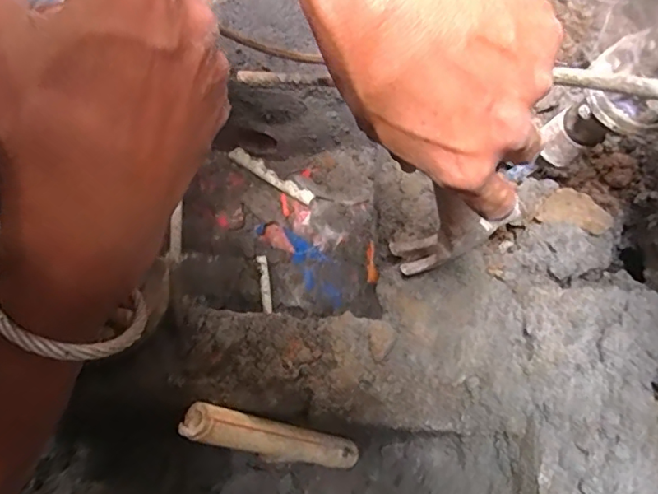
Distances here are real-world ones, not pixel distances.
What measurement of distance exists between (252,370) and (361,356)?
103mm

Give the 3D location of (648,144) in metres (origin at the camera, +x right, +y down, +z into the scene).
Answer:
(0.335, -0.107, 0.553)

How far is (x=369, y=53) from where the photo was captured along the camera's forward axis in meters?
0.196

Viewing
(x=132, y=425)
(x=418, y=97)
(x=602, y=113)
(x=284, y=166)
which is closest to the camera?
(x=418, y=97)

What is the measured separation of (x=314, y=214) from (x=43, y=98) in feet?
2.607

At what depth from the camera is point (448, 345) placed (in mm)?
475

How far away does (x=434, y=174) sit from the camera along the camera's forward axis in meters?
0.225

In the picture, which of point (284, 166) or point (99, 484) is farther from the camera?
point (284, 166)

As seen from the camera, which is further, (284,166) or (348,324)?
(284,166)

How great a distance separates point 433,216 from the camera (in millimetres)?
523

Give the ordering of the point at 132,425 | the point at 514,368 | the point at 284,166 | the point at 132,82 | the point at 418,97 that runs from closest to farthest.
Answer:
1. the point at 132,82
2. the point at 418,97
3. the point at 514,368
4. the point at 132,425
5. the point at 284,166

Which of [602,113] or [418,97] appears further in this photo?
[602,113]

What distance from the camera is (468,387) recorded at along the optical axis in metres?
0.466

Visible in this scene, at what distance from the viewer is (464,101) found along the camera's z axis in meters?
0.205

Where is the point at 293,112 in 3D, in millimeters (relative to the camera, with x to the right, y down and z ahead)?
(-59, -222, 873)

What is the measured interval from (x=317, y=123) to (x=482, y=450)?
591 millimetres

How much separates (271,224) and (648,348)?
2.091 ft

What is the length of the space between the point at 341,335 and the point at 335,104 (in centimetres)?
47.1

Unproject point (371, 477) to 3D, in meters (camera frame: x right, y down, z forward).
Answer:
(0.047, 0.255, 0.585)

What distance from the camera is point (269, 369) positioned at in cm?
49.5

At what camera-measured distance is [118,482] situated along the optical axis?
676 mm

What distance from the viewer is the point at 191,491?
605mm

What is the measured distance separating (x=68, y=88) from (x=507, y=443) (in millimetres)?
452
